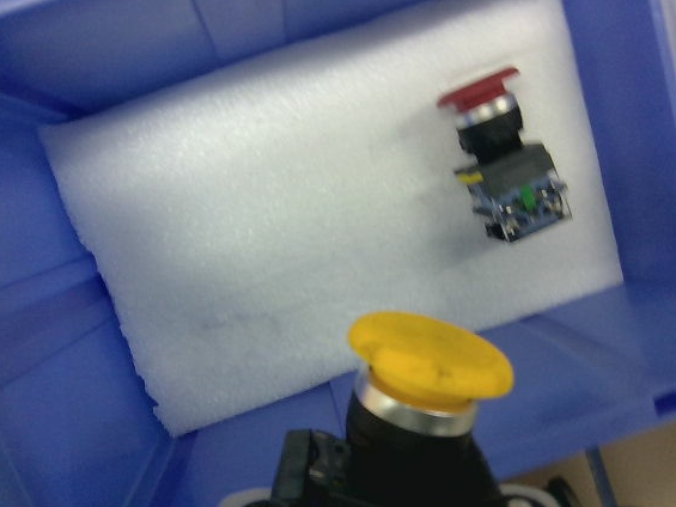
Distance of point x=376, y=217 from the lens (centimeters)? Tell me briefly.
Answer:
28.2 centimetres, roughly.
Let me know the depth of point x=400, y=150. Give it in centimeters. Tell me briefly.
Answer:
Looks like 27.9 centimetres.
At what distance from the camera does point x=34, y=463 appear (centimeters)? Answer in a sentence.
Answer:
The depth is 18.0 centimetres.
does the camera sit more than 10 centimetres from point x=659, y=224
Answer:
Yes.
